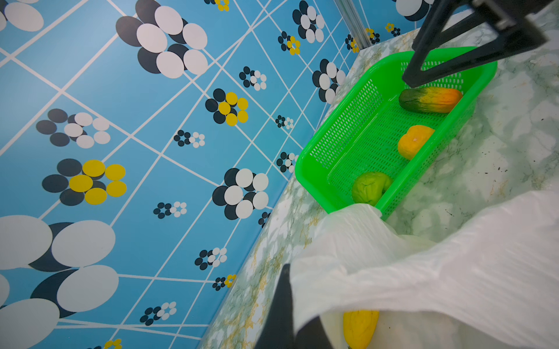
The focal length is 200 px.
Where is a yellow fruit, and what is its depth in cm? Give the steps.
Location: (360, 321)
Edges: (343, 329), (374, 329)
Apparent span = 374 - 343 = 31 px
True span: about 4.6 cm
Depth = focal length * true span / apparent span = 200 * 4.6 / 31 = 29.7 cm
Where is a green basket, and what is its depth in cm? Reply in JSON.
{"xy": [352, 147], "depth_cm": 53.4}
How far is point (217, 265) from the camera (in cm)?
57.4
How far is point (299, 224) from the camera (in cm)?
51.6
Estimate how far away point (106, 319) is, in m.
0.44
